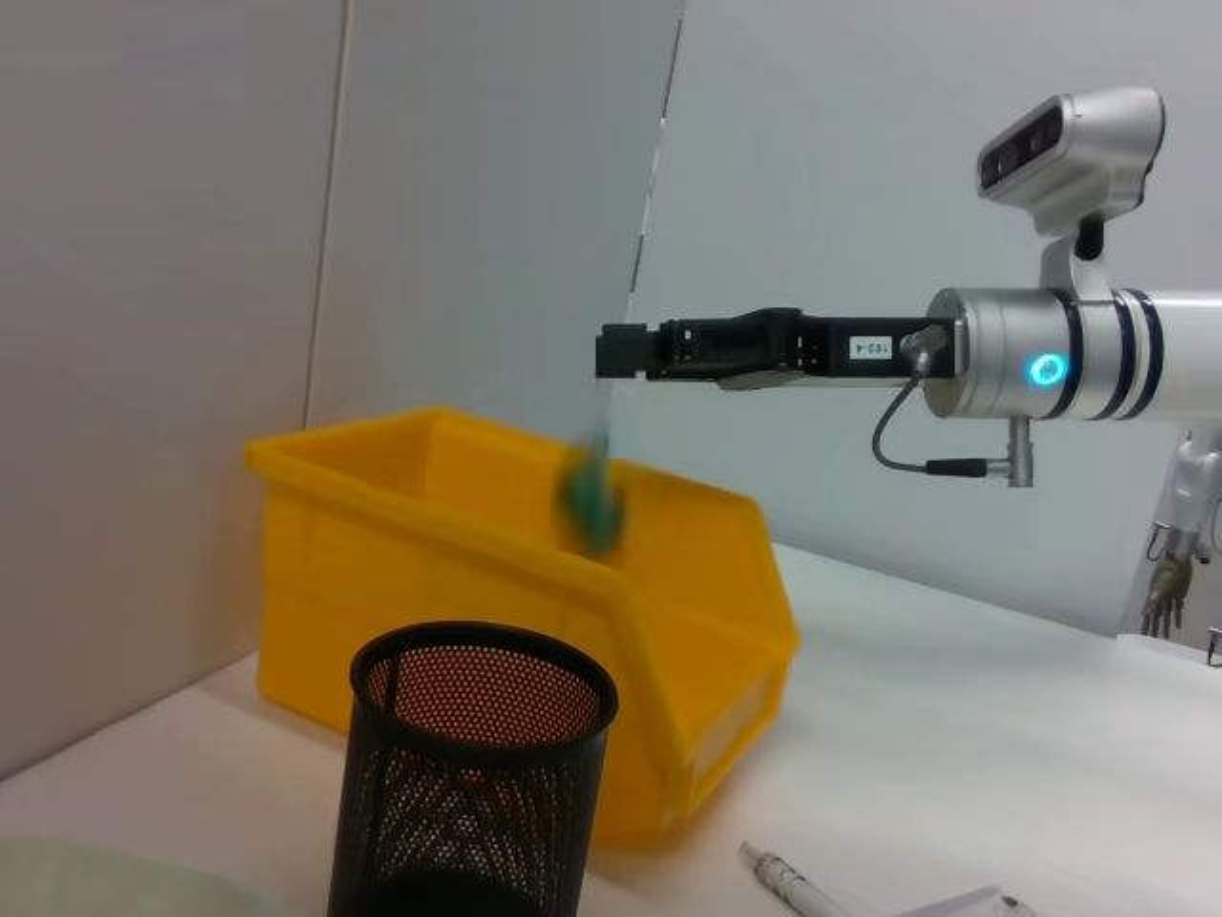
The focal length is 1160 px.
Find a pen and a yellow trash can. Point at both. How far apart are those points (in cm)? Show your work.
Pen: pixel (778, 877), depth ≈ 45.2 cm
Yellow trash can: pixel (413, 516), depth ≈ 45.8 cm
Difference across the image ≈ 19.9 cm
Depth difference = 45.8 - 45.2 = 0.6 cm
Total distance = √(difference across the image² + depth difference²) = √(19.9² + 0.6²) = 19.9 cm
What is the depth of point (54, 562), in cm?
44.2
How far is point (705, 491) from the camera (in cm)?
54.0
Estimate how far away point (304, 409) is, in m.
0.559
